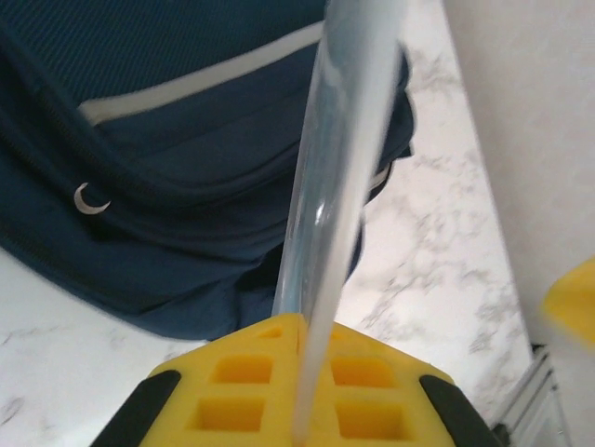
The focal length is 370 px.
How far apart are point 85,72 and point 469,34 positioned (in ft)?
2.15

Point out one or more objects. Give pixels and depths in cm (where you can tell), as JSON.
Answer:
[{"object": "backpack", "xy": [177, 140], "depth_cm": 16.0}, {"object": "ruler", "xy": [335, 177]}]

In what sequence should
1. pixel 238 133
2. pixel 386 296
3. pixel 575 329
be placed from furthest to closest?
1. pixel 386 296
2. pixel 238 133
3. pixel 575 329

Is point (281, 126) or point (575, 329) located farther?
point (281, 126)

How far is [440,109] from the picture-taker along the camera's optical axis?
1.777 ft

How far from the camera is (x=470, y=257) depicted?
529 millimetres

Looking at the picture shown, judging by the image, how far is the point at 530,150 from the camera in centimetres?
60.0

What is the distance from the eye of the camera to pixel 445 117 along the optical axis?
0.55 metres

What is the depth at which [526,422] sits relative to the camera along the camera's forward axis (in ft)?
1.78

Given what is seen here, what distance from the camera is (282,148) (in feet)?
0.60

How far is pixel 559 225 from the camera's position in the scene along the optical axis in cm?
59.9

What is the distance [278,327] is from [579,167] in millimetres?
664

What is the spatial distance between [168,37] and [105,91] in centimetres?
4.9

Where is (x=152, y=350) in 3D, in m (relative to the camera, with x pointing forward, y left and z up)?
(0.239, 0.094, -0.084)

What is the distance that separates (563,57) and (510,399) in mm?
515

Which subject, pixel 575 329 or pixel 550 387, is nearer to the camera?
pixel 575 329

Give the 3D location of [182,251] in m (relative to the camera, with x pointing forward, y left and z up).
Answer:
(0.167, 0.051, -0.013)

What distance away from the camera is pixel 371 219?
15.78 inches
